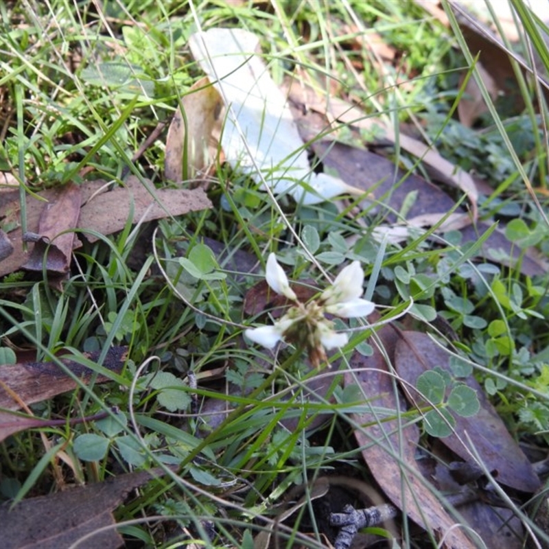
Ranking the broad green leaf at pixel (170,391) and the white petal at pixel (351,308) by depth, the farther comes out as the broad green leaf.
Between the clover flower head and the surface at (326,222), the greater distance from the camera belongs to the surface at (326,222).
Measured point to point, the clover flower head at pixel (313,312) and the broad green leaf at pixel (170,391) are 1.8 in apart.
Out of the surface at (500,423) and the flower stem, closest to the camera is the flower stem.
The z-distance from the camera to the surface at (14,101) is 9.3 in.
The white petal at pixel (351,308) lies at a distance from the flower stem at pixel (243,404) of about 1.1 in.
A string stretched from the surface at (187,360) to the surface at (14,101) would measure 3.0 in.
